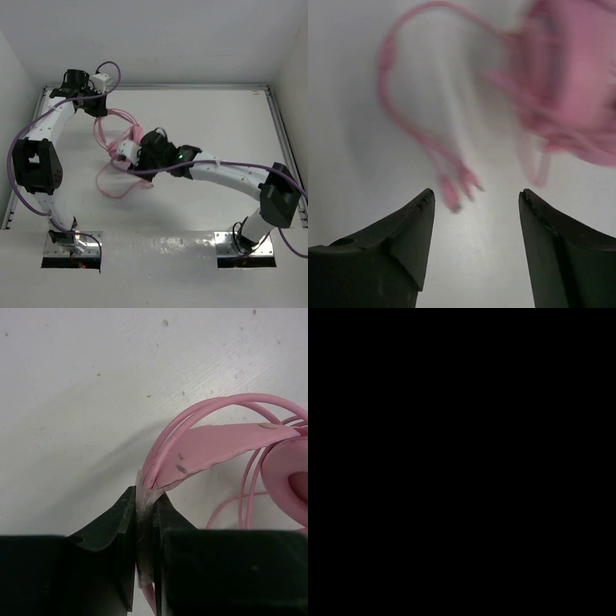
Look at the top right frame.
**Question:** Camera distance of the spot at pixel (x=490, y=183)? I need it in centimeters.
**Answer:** The range from the camera to the spot at pixel (x=490, y=183) is 29.6 cm.

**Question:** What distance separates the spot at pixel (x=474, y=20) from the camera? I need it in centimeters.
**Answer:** Relative to the camera, the spot at pixel (x=474, y=20) sits at a depth of 28.6 cm.

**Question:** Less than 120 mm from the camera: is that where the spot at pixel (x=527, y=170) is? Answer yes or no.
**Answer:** no

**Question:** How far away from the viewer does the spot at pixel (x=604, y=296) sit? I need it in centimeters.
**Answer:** The spot at pixel (x=604, y=296) sits 5.4 cm from the camera.

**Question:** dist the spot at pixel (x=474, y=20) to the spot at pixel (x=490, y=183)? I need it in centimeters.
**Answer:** Taking depth into account, the spot at pixel (x=474, y=20) and the spot at pixel (x=490, y=183) are 18.8 cm apart.

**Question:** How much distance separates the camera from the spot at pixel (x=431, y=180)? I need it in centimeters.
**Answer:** From the viewpoint of this photo, the spot at pixel (x=431, y=180) is 28.7 cm away.

